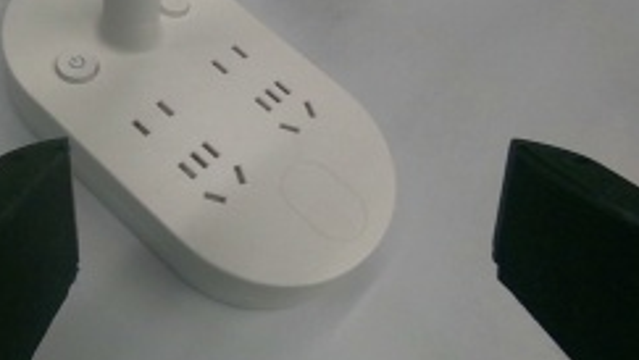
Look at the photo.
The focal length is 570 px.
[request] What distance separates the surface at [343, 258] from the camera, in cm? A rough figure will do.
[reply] 21cm
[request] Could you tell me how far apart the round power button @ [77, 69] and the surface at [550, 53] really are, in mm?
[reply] 270mm
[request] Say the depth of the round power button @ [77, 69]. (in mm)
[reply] 203mm
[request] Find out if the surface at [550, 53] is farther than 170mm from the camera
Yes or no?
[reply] yes
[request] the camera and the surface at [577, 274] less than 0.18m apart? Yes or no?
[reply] yes
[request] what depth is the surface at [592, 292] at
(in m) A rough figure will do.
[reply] 0.09m
